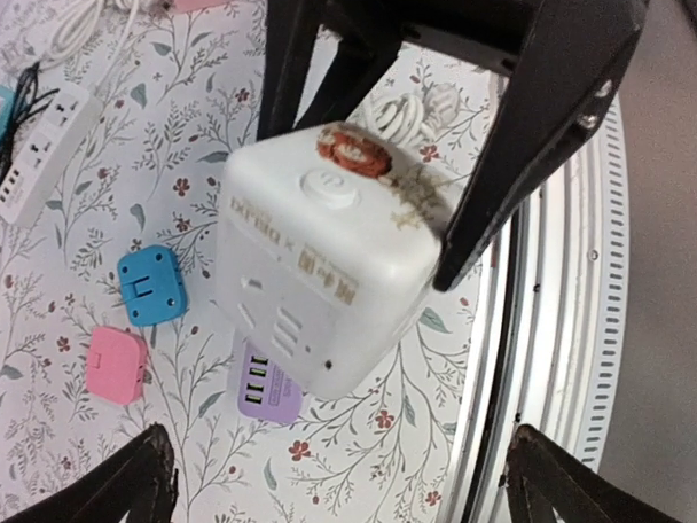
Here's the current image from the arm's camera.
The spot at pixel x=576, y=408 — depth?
approximately 12.5 inches
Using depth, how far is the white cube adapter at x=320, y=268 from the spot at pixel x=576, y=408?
approximately 14.0 inches
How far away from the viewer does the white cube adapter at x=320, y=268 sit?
approximately 3.3 inches
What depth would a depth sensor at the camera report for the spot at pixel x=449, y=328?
approximately 12.8 inches
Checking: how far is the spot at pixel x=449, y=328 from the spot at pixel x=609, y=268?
approximately 7.2 inches
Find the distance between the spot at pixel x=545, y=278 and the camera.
approximately 13.1 inches
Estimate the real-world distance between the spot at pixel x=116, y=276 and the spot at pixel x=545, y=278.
approximately 15.6 inches
